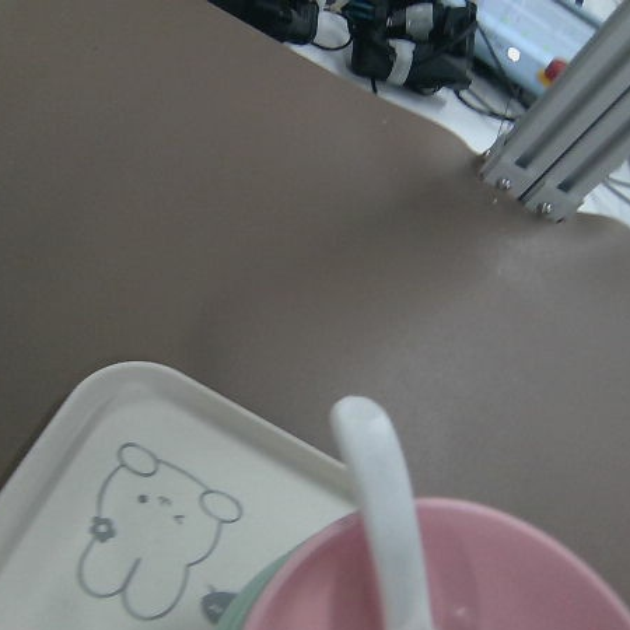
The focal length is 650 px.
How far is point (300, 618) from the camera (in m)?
0.196
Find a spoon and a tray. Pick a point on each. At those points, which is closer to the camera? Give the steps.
Spoon: pixel (385, 520), depth ≈ 19.4 cm
Tray: pixel (44, 562), depth ≈ 26.8 cm
Compare the depths: 19.4 < 26.8
Answer: spoon
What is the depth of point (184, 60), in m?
0.423
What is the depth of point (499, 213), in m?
0.430
